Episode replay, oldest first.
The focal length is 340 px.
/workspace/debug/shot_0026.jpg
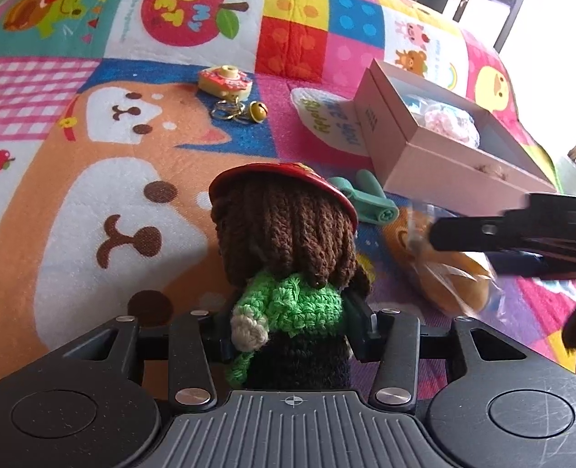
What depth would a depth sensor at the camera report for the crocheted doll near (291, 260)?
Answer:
approx. 11.8 centimeters
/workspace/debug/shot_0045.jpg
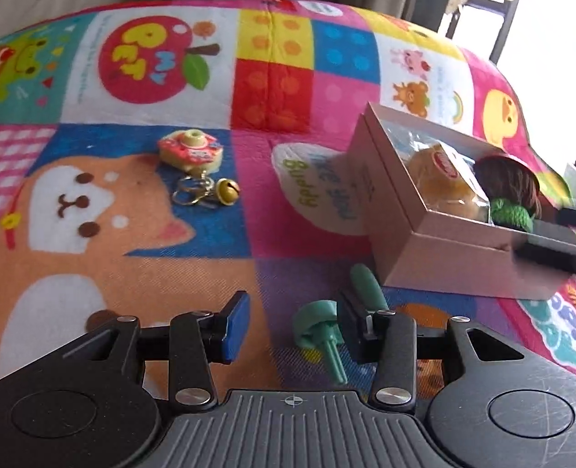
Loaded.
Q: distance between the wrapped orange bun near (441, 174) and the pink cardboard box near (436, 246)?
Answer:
approx. 5.5 centimeters
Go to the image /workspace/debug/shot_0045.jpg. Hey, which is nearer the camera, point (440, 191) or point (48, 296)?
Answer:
point (48, 296)
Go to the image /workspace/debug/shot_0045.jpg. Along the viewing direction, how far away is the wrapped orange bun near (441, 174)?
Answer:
approx. 22.3 centimeters
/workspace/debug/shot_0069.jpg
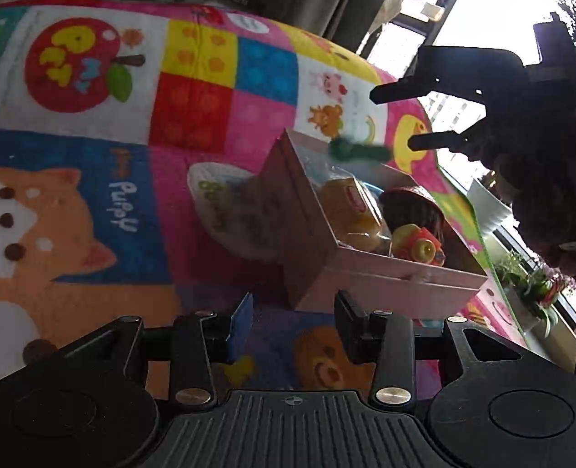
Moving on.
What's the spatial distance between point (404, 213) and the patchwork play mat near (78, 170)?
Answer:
approx. 30.8 centimeters
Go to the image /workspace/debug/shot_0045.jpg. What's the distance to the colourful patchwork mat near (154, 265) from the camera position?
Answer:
approx. 20.0 centimeters
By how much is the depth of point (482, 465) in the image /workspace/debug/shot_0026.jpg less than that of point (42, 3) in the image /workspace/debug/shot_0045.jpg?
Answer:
59.6 centimeters
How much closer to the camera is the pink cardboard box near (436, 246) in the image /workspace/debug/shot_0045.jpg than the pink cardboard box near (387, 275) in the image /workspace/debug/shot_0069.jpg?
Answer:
4.5 centimeters
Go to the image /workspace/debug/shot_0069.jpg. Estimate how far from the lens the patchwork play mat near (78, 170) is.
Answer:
approx. 25.8 centimeters
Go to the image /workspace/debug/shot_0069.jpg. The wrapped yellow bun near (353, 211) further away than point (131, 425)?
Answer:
yes
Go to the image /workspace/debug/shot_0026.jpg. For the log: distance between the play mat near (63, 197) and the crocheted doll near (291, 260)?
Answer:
approx. 15.9 centimeters
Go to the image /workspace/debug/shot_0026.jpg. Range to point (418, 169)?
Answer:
approx. 26.5 centimeters
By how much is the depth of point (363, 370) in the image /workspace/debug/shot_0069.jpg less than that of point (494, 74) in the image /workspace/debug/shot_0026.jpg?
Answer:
30.7 centimeters
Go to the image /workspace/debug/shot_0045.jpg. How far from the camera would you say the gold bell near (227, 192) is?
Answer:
approx. 25.5 centimeters
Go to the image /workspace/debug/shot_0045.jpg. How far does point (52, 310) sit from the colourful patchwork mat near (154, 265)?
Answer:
approx. 7.1 centimeters
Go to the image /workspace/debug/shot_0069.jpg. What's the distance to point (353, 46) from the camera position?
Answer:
approx. 101.5 centimeters
